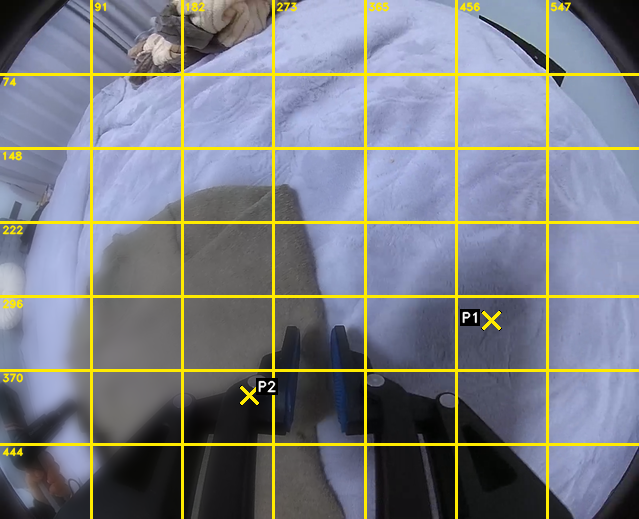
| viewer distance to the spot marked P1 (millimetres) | 94 |
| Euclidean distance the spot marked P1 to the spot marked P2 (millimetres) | 110 |
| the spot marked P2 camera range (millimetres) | 71 |
